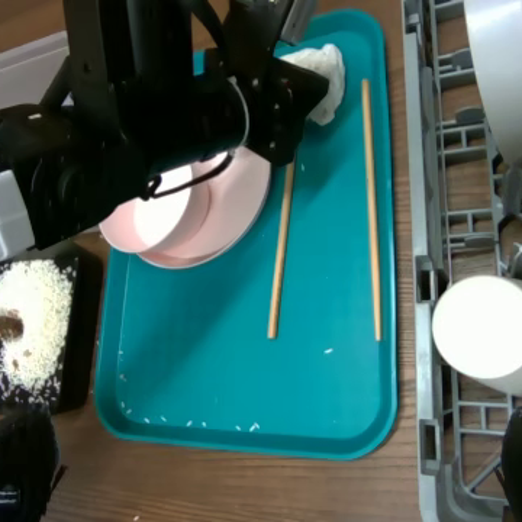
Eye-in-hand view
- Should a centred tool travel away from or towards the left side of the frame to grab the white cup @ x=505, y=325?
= away from
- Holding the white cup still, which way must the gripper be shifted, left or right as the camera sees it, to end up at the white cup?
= right
